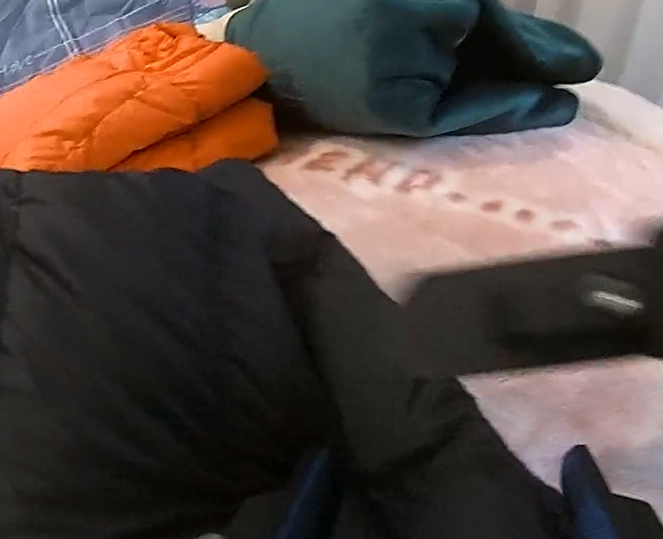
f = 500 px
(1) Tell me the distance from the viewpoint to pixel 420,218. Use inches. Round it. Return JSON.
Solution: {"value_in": 11}
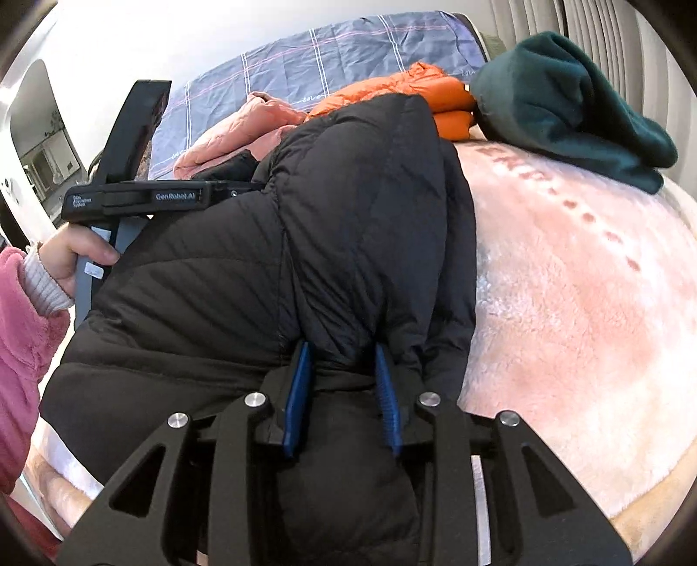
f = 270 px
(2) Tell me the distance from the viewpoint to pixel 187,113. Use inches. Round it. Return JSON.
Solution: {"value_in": 35}
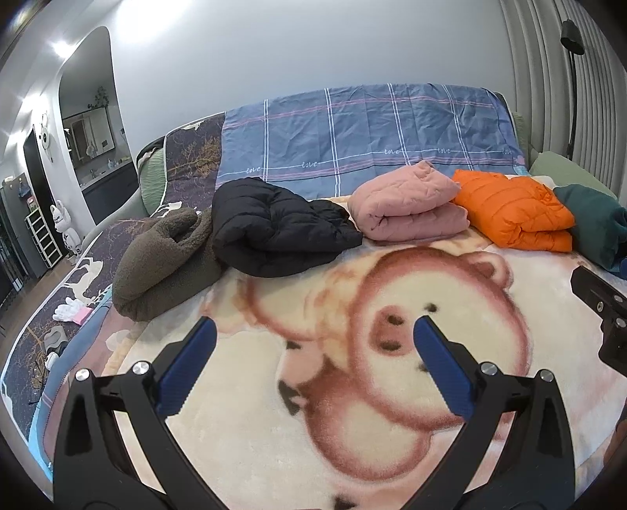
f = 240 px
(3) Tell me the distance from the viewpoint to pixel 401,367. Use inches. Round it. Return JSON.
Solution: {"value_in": 10}
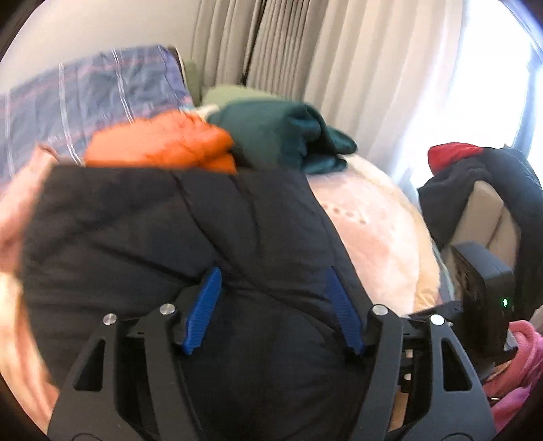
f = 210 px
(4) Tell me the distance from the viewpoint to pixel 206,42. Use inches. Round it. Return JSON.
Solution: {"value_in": 42}
